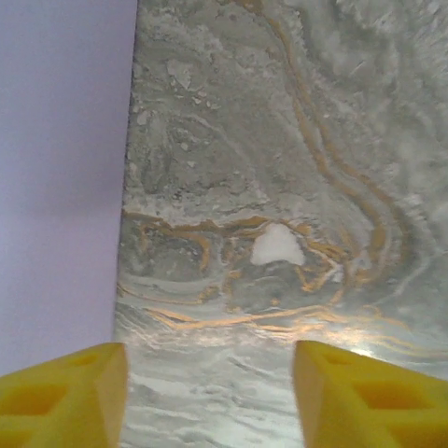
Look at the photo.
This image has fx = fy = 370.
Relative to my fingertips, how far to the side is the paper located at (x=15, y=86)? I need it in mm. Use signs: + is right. -70
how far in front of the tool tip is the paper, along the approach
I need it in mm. 70
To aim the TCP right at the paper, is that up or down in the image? up
